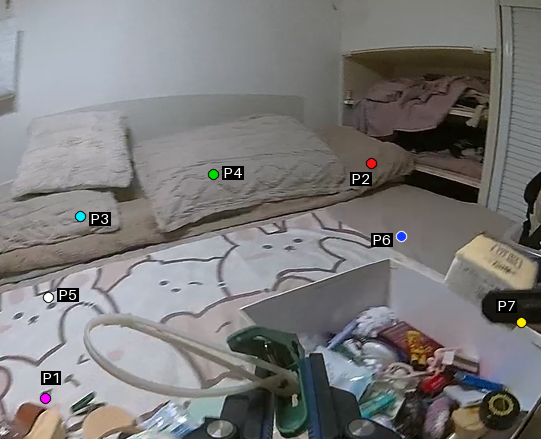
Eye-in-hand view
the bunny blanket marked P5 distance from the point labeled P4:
58 centimeters
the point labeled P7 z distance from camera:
13 centimeters
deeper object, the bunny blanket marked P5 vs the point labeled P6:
the point labeled P6
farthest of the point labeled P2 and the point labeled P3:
the point labeled P2
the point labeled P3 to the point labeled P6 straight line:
87 centimeters
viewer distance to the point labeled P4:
98 centimeters
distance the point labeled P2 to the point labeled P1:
123 centimeters
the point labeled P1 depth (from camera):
35 centimeters
